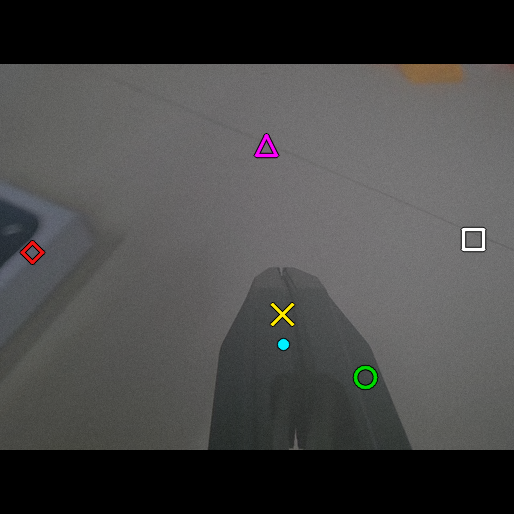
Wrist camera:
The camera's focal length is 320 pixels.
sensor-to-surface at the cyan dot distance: 0.063 metres
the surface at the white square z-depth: 0.207 metres
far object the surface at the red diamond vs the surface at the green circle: The surface at the red diamond
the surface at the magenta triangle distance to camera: 0.250 metres
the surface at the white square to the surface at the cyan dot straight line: 0.203 metres
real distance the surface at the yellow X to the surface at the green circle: 0.021 metres
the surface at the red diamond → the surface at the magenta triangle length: 0.175 metres
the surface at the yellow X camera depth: 0.069 metres
